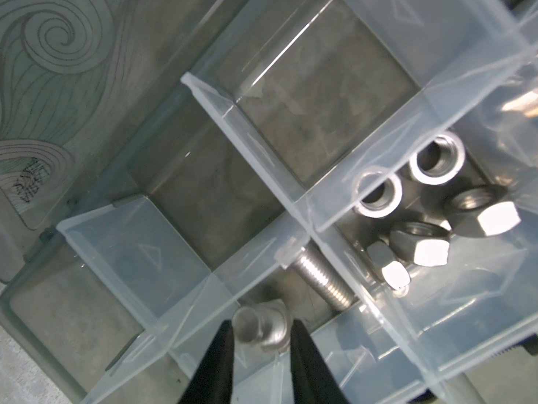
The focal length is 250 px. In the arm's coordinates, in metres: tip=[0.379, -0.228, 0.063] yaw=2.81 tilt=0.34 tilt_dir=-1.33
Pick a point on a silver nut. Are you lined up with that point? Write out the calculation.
Silver nut: at (480, 212)
Going straight down, the gripper lands at: (276, 265)
Gap right in the picture ≈ 0.088 m
Gap up in the picture ≈ 0.041 m
Picture right, in the arm's axes = (cos(yaw), sin(yaw)) = (cos(2.81), sin(2.81)) = (-0.946, 0.326)
Picture up, in the arm's axes = (-sin(yaw), cos(yaw)) = (-0.326, -0.946)
Move = gap right * picture right + gap up * picture up = 0.088 * (-0.946, 0.326) + 0.041 * (-0.326, -0.946) = (-0.097, -0.010) m
Goal = tip + move = (0.379, -0.228) + (-0.097, -0.010) = (0.282, -0.238) m
Distance to move = sqrt((-0.097)^2 + (-0.010)^2) = 0.098 m
Lined up (within 0.02 m)? 0.098 >= 0.02, so no
